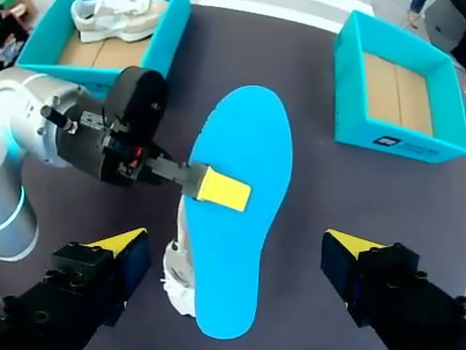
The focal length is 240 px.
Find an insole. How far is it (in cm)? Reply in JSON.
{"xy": [232, 260], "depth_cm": 18.9}
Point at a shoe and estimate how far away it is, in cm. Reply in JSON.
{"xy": [177, 270], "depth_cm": 30.7}
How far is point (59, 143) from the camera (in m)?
0.185
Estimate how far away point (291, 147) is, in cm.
21.2
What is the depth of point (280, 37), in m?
0.589
